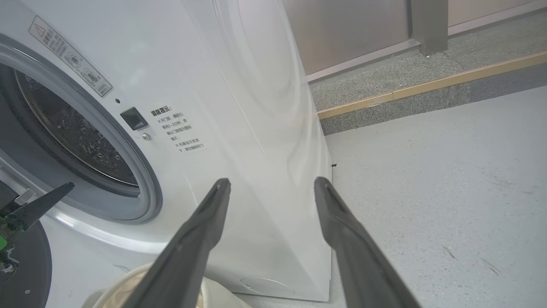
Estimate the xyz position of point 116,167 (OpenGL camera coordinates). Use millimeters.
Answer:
(-331, -29, -442)

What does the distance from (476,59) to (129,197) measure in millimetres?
1125

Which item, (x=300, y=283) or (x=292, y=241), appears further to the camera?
(x=300, y=283)

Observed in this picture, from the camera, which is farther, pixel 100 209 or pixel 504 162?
pixel 504 162

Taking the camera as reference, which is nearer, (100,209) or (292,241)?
(292,241)

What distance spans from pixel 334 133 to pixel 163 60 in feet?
2.64

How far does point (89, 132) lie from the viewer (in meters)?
0.42

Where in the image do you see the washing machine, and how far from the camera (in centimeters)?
[257, 128], 24.9 centimeters

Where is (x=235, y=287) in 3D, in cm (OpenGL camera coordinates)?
(-7.7, -28.8, -44.8)

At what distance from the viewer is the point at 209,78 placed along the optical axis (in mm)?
186

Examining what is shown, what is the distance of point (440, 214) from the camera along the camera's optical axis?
48.8cm

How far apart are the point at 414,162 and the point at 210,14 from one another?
0.67 m

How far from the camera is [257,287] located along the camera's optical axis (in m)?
0.42

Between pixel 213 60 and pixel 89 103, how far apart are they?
0.14 metres

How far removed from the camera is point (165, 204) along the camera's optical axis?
32.7 centimetres

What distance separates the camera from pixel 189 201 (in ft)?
0.98

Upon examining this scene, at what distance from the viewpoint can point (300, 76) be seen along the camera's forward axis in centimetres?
49.3

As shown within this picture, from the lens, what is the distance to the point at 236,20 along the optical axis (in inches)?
9.72

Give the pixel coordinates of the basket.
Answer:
[128, 282]
